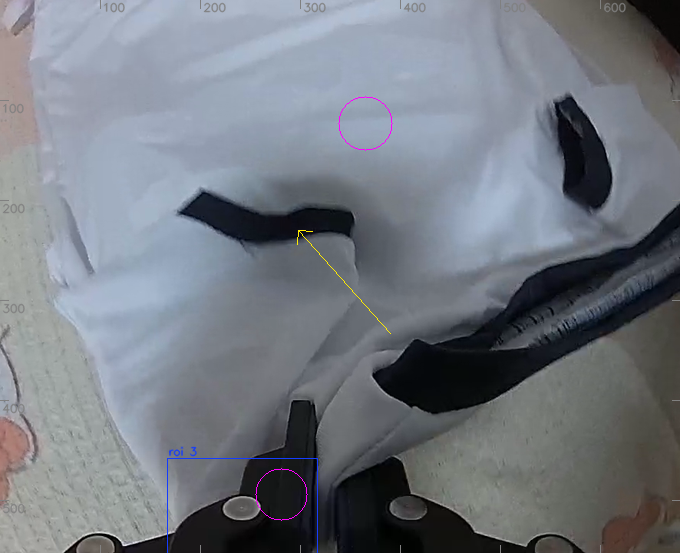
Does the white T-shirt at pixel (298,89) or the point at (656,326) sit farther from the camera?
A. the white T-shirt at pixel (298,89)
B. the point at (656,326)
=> A
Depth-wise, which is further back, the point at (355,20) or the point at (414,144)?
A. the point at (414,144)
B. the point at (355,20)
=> B
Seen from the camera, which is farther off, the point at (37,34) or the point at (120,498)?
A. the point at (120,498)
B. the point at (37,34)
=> B
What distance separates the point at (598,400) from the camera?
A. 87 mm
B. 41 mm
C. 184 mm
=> C
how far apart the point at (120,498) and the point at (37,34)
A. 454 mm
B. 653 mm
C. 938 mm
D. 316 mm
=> D
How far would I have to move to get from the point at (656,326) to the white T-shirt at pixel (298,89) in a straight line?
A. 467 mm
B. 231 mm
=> B
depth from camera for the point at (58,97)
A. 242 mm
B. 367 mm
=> A
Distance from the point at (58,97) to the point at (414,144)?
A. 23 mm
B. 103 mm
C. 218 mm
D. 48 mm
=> C
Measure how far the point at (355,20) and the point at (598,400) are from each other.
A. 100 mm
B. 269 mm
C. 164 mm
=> B
